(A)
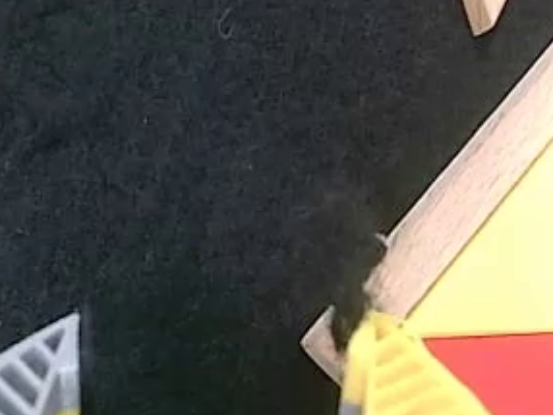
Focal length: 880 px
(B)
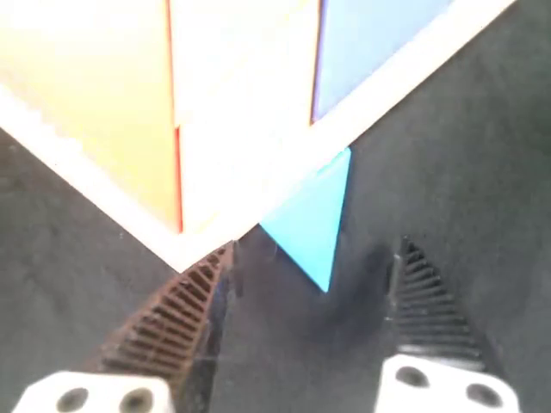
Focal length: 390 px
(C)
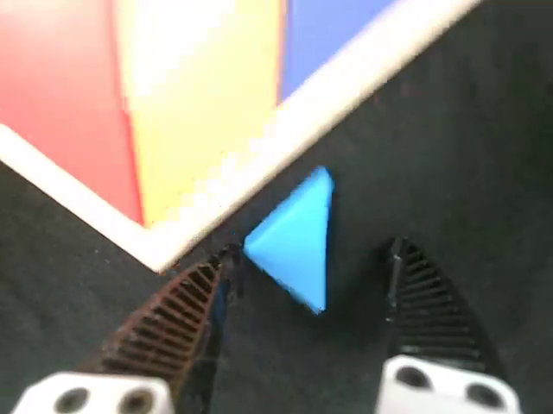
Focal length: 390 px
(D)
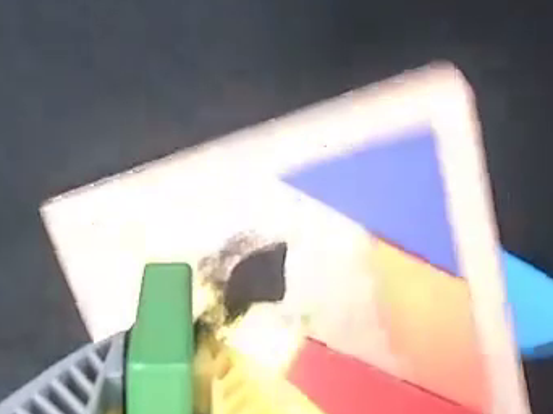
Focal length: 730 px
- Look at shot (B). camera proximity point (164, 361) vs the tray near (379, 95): point (164, 361)
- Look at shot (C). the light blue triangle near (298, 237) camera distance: 0.12 m
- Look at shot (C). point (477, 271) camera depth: 0.14 m
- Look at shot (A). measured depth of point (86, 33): 0.16 m
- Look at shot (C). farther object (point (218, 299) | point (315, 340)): point (315, 340)
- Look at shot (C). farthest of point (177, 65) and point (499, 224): point (499, 224)
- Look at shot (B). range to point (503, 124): 0.13 m
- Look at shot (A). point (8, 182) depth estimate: 0.15 m
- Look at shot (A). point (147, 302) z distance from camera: 0.16 m
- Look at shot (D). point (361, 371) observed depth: 0.23 m
